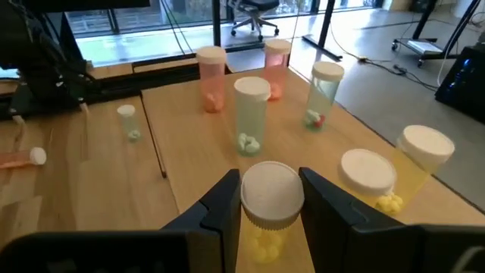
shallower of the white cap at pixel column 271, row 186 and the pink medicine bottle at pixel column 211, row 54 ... the white cap
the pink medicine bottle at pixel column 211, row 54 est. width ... 2 cm
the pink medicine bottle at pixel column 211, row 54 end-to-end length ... 6 cm
